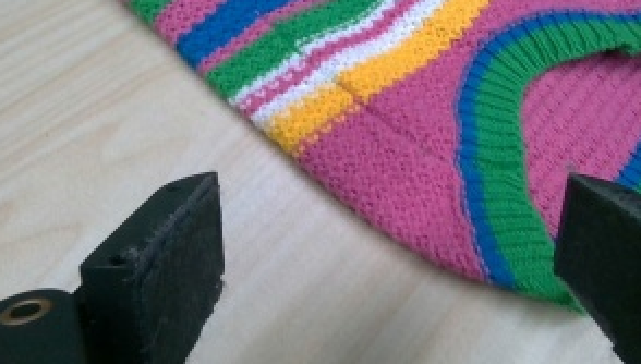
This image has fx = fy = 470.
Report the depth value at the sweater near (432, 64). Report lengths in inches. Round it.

Estimated at 7 inches.

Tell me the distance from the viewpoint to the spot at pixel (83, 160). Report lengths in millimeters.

I'd say 158 millimeters.

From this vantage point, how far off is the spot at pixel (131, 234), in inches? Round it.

The depth is 3 inches.

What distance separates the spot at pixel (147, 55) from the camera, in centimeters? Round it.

Approximately 18 centimeters.

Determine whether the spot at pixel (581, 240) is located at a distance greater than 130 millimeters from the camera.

no

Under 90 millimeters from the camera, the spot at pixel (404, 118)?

no

